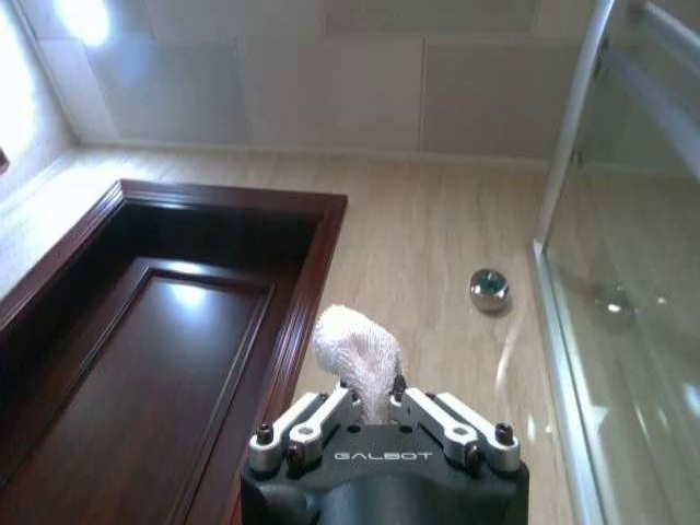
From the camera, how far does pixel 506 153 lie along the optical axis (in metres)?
1.14

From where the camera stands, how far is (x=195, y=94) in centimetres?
126.8

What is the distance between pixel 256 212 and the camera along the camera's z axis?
1089 millimetres

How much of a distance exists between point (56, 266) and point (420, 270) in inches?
39.48

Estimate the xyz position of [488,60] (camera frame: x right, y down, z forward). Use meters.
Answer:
(0.391, -0.449, 1.021)

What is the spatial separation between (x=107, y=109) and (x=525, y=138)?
1529 millimetres

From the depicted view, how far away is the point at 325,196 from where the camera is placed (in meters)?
1.09

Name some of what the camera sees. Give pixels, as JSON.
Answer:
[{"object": "towel", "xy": [353, 343]}]

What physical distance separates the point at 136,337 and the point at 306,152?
2.303 feet

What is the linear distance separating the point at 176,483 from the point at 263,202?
0.61 meters

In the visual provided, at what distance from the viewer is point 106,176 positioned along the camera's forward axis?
131.6 centimetres

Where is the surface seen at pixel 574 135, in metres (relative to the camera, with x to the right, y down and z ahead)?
(0.450, -0.202, 0.715)

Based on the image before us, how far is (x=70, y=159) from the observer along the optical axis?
142.0 cm

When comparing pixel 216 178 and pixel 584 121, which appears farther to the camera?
pixel 216 178

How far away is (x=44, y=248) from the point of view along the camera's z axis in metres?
1.08

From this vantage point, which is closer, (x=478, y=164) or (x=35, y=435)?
(x=35, y=435)

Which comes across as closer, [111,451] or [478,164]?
[111,451]

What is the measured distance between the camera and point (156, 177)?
1280 millimetres
